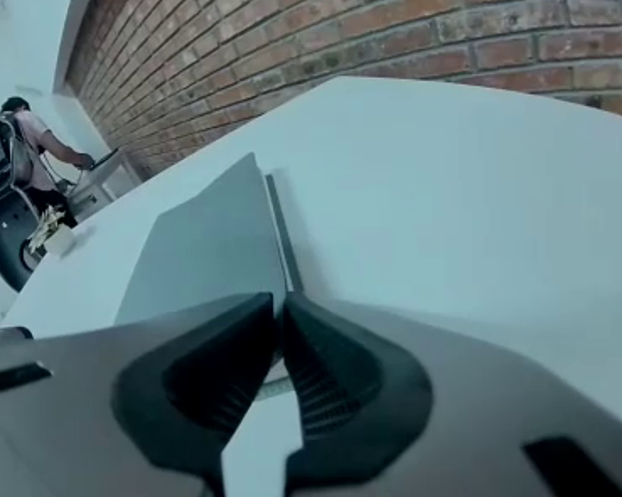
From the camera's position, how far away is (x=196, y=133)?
88.6cm

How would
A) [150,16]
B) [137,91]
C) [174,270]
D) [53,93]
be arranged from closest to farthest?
[174,270]
[150,16]
[137,91]
[53,93]

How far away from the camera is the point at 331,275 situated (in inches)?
6.17

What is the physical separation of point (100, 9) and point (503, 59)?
4.622 ft

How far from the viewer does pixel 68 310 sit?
23.3 centimetres

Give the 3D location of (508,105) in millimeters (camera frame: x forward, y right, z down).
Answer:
(188, 197, -122)

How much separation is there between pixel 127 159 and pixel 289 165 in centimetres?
171.7

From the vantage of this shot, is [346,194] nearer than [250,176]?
Yes

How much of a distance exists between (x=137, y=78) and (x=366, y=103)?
1.082m

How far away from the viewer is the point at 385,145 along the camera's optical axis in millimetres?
225

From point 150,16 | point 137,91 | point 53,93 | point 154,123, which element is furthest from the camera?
point 53,93

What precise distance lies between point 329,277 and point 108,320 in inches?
7.90

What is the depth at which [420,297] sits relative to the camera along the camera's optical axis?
0.422 ft

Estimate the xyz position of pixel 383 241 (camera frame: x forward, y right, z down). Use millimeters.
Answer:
(159, 45, -3)

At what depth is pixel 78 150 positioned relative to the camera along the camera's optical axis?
1.413 metres

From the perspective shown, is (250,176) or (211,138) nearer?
(250,176)

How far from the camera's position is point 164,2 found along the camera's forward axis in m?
0.442

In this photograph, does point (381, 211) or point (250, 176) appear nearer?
point (381, 211)

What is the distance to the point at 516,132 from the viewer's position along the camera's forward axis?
0.165m

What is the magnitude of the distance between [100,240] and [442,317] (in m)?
0.458

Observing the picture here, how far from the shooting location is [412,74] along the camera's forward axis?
41.5cm

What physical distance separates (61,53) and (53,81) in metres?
0.465

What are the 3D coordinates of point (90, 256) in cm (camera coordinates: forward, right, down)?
(31.2, -32.8, 3.5)
